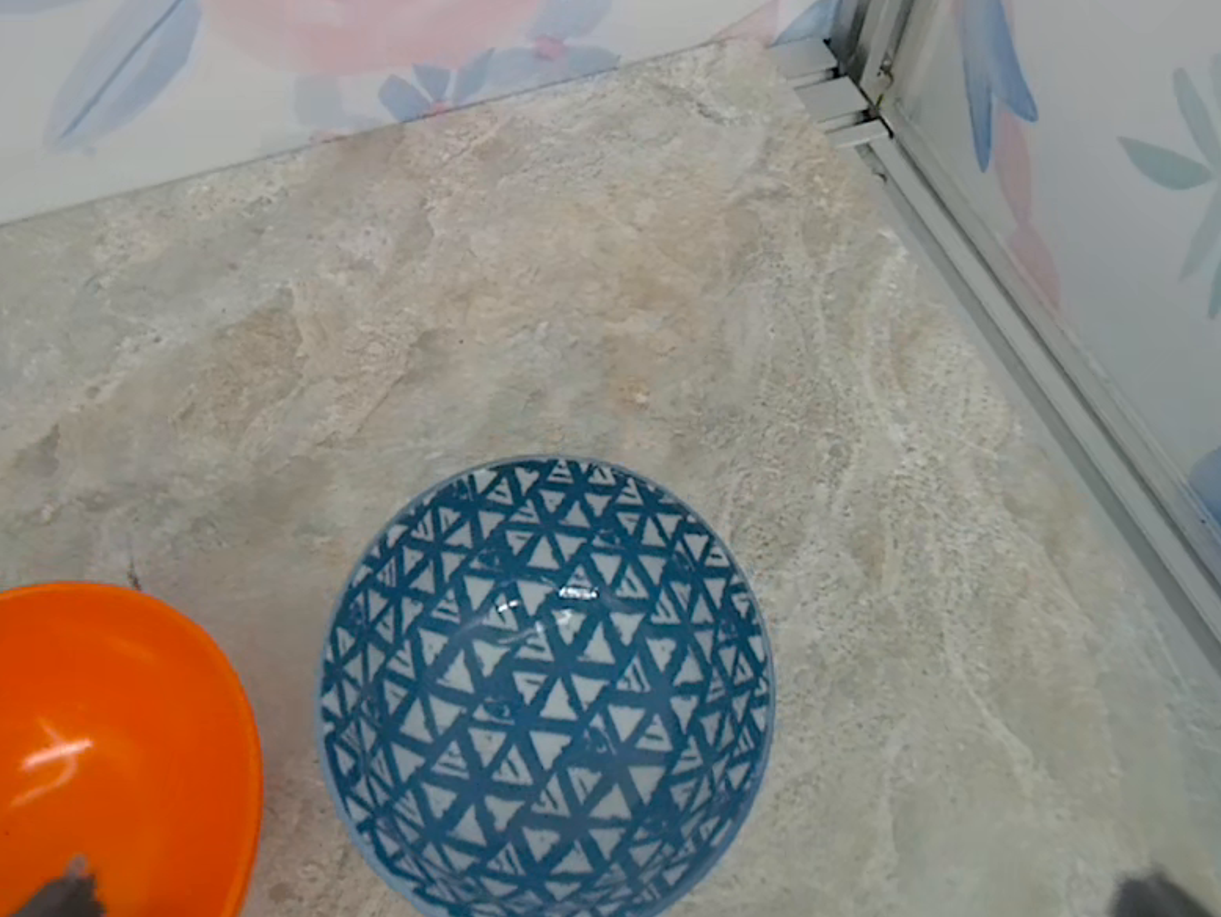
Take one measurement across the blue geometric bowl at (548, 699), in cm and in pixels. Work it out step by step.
Physical size ≈ 11.7 cm
Opposite edges: (314, 693), (777, 709)
Apparent size = √((777 − 314)² + (709 − 693)²) = 463 px
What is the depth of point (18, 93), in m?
0.393
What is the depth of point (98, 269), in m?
0.402
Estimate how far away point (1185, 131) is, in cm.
39.0
